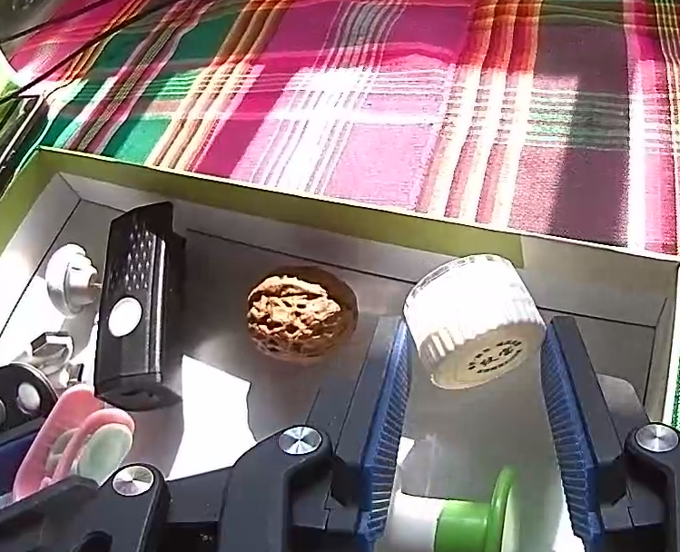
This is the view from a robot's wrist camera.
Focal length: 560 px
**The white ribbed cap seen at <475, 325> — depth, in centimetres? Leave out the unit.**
10.8

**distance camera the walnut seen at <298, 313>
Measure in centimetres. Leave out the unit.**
14.4

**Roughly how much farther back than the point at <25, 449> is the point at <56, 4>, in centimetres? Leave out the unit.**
26.9

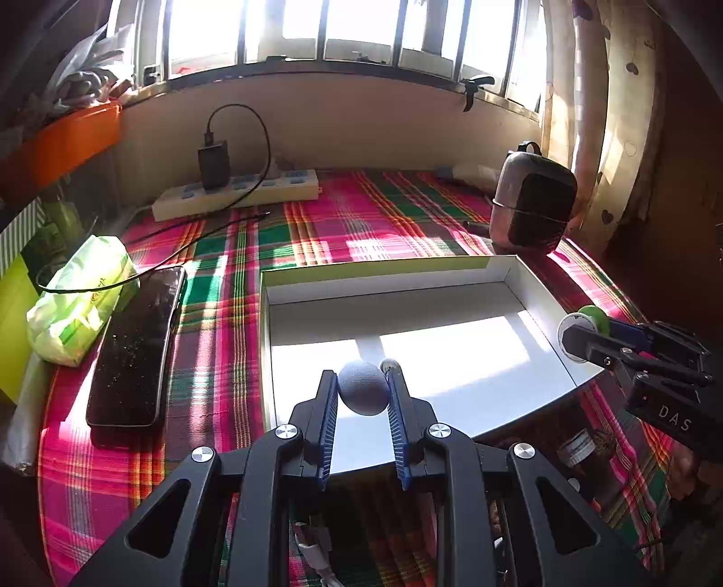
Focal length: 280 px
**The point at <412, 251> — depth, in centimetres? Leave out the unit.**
29.9

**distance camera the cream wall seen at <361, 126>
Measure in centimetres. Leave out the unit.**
44.2

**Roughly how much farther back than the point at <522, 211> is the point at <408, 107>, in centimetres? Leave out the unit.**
15.1

